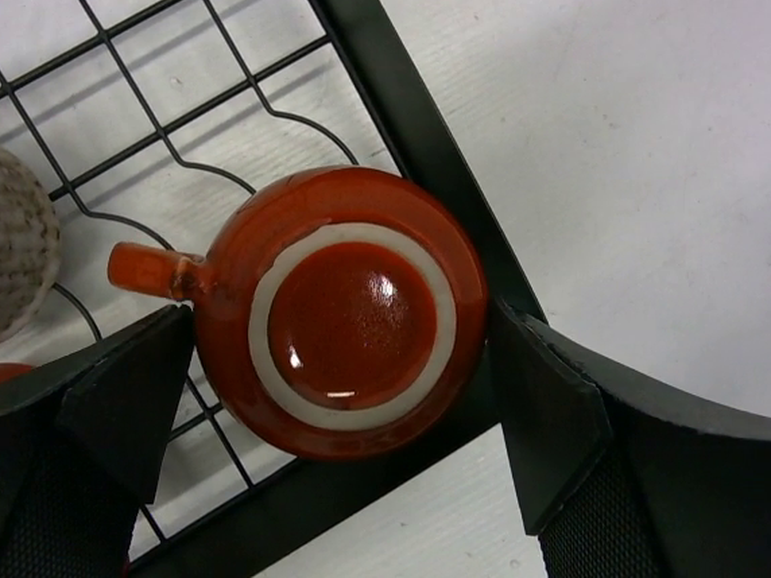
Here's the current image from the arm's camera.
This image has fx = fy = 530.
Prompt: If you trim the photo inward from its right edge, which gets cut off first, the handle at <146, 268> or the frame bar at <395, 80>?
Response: The frame bar.

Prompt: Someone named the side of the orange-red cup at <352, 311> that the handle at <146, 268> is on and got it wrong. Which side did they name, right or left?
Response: Right.

